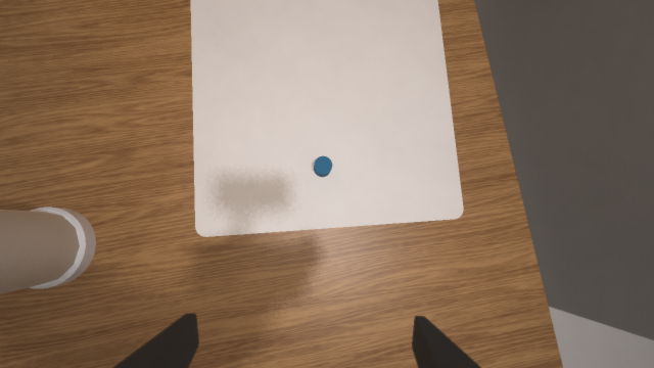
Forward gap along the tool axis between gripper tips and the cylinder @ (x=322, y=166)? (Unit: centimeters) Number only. 29.6
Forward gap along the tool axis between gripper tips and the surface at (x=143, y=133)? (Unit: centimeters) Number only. 32.4
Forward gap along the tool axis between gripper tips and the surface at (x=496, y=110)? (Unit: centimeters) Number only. 36.4
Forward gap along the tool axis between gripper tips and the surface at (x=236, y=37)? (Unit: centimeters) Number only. 37.8
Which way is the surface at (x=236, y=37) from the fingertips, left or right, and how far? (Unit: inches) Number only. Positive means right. -4.3
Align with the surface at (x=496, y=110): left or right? right
